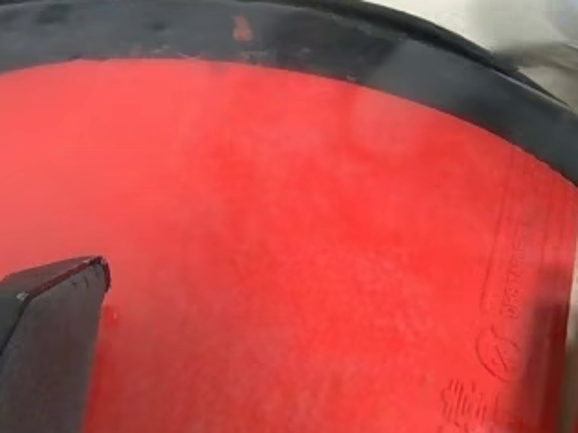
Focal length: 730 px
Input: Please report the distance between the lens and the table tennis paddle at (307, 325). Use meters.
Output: Looks like 0.108 meters.
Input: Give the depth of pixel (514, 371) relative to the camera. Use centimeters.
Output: Around 10.3 centimeters.
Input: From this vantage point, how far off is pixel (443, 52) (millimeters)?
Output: The camera is 135 millimeters from pixel (443, 52).
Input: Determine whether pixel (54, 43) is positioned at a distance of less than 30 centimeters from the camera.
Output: yes
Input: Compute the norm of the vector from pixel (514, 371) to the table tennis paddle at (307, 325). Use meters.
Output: Around 0.031 meters, point to point.
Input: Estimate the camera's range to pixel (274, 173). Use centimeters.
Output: It's about 12.3 centimeters away.
